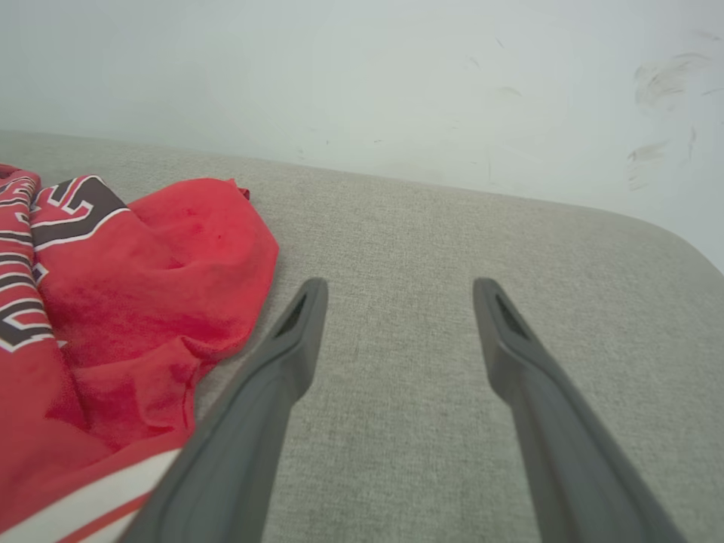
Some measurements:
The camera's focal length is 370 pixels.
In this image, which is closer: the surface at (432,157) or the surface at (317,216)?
Going with the surface at (317,216).
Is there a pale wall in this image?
Yes.
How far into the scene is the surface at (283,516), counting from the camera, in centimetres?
Roughly 13.7 centimetres from the viewpoint.
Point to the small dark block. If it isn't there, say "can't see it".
can't see it
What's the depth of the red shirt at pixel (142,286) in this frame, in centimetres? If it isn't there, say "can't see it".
Close to 18.1 centimetres.
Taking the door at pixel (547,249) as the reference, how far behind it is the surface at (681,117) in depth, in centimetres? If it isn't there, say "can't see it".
can't see it
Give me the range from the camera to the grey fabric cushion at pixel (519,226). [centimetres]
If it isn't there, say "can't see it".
30.9 centimetres from the camera.
